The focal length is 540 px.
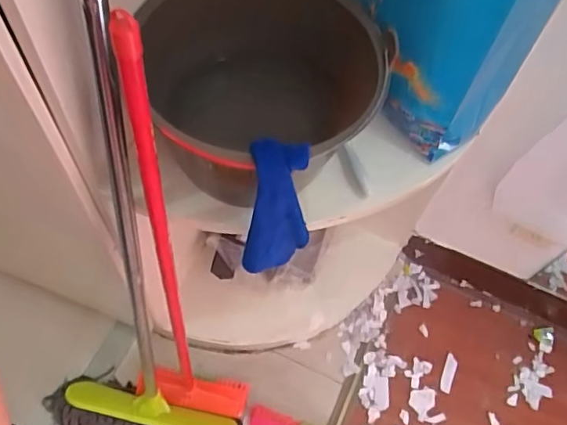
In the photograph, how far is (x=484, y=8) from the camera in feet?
1.713

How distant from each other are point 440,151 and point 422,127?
0.188 ft

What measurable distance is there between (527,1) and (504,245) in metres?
0.788

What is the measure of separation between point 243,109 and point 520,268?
2.724 ft

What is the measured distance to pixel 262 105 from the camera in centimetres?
75.2

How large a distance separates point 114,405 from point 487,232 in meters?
0.890

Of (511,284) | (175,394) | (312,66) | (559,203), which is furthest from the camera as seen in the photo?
(511,284)

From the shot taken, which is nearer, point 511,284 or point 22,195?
point 22,195

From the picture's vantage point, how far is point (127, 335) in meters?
1.283

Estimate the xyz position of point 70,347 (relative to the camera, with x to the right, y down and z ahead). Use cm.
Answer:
(-49.8, 31.4, 125.4)

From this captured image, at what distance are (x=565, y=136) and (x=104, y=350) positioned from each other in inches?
41.86

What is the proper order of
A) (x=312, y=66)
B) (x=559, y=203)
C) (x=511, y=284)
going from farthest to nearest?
(x=511, y=284) > (x=559, y=203) > (x=312, y=66)

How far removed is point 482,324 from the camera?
4.567 ft

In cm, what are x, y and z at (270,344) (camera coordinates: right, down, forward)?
(-3.1, 31.8, 129.8)

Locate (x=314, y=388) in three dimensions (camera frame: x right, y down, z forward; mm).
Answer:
(74, 420, 1294)

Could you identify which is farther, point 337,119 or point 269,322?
point 269,322

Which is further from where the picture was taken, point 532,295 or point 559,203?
point 532,295

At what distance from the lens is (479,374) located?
1.329 m

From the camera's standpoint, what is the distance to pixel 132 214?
2.244 ft

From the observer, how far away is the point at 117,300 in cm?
128.3

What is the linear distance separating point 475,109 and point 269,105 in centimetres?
27.3

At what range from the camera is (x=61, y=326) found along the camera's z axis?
1.259 metres

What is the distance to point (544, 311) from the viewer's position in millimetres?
1353
